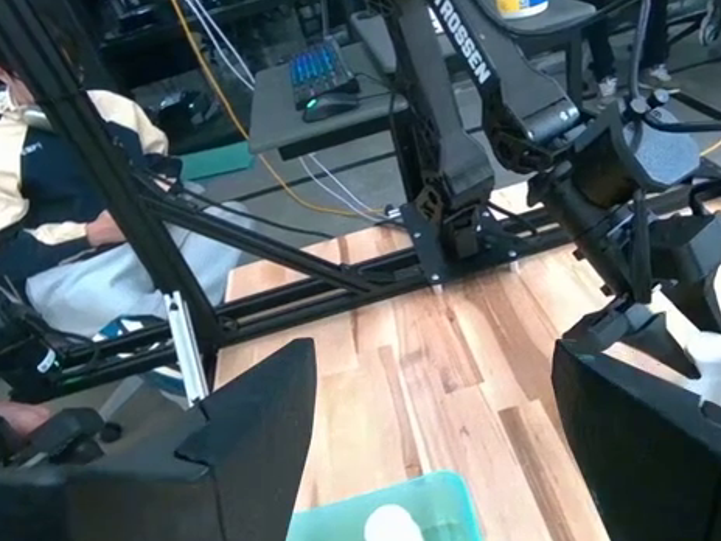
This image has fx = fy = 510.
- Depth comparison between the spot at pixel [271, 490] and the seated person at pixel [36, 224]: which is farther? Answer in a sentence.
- Out of the spot at pixel [271, 490] and the seated person at pixel [36, 224], the one further from the camera is the seated person at pixel [36, 224].
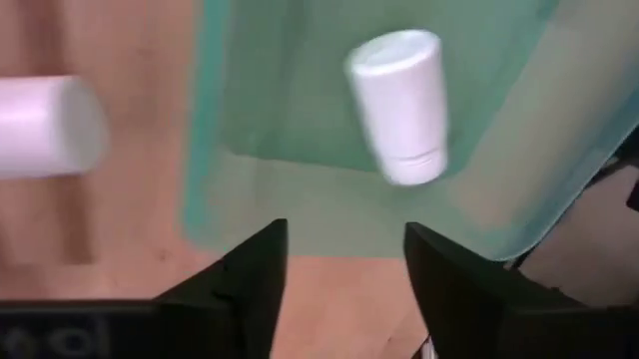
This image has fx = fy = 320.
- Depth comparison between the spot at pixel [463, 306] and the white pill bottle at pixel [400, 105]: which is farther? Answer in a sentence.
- Out of the spot at pixel [463, 306] and the white pill bottle at pixel [400, 105], the one further from the camera is the white pill bottle at pixel [400, 105].
